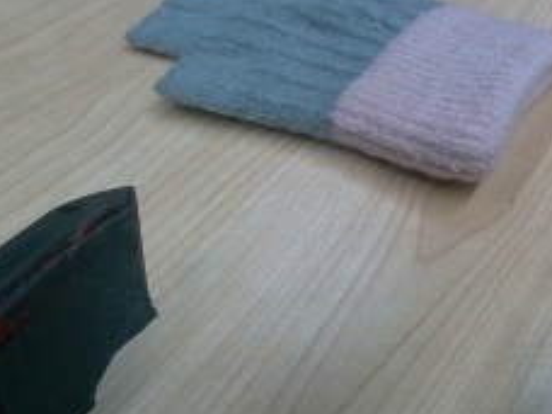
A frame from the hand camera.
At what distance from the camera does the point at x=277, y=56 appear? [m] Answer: ~0.188 m.
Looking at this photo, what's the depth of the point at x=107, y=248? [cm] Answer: ~8.7 cm.
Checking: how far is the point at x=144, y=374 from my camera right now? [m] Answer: ~0.128 m.
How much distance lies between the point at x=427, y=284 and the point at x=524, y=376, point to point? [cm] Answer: ~3.2 cm.
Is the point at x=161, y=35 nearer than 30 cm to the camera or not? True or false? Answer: True.
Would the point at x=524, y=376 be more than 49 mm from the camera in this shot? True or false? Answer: True.
